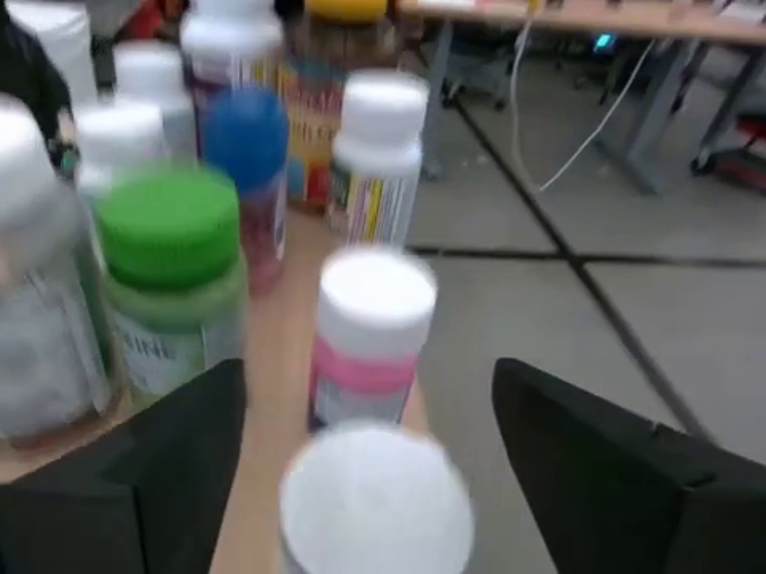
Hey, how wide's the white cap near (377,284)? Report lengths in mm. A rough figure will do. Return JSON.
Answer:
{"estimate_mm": 34}
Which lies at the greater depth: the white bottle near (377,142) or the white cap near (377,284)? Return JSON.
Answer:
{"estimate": "white bottle"}
